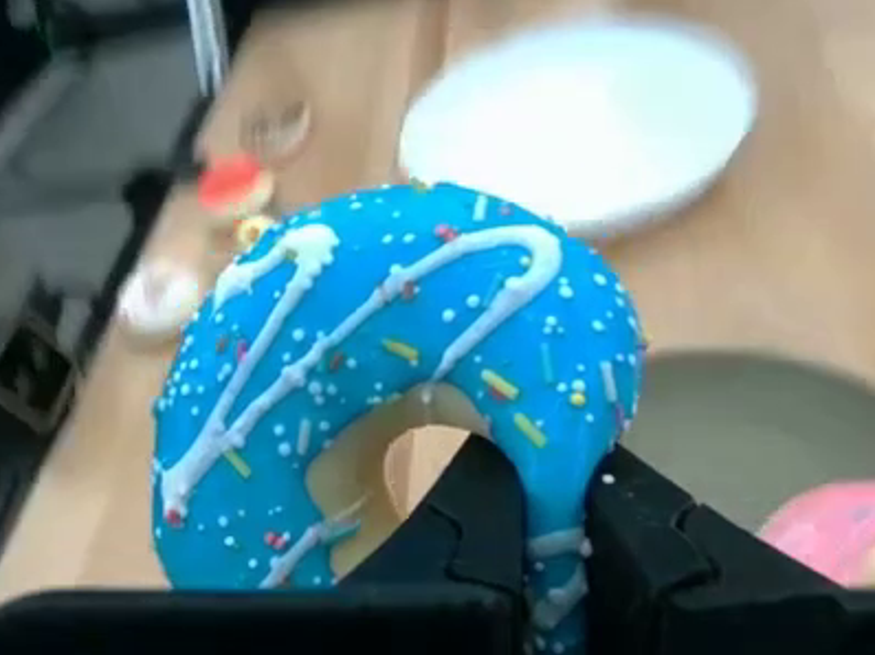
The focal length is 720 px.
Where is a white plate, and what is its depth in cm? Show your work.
Position in the image: (585, 119)
Edges: (403, 127), (748, 127)
Span in pixels = 748 − 403 = 345 px
True span ≈ 19.3 cm
Distance from the camera = focal length × true span ÷ span in pixels = 720 × 19.3 ÷ 345 = 40.3 cm
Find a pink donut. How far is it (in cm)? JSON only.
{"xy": [849, 517], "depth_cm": 20.7}
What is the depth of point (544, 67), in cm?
44.1
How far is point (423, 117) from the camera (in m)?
0.43
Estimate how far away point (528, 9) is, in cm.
52.7
